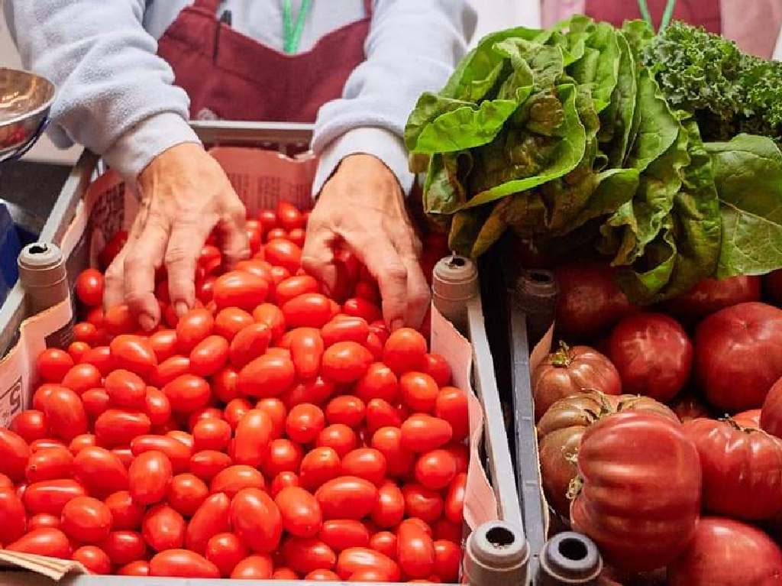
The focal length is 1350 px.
Quick check: width of the red tomato at (x=638, y=481)? Tell me briefly. Side to side, the width of the red tomato at (x=638, y=481) is about 87 mm.
longest dimension the cherry tomato at (x=182, y=564)
Tell me briefly. The longest measurement of the cherry tomato at (x=182, y=564) is around 42 mm.
distance the cherry tomato at (x=182, y=564) and the red tomato at (x=638, y=481)
Tell me briefly. The distance from the cherry tomato at (x=182, y=564) to the red tomato at (x=638, y=481) is 273 mm.
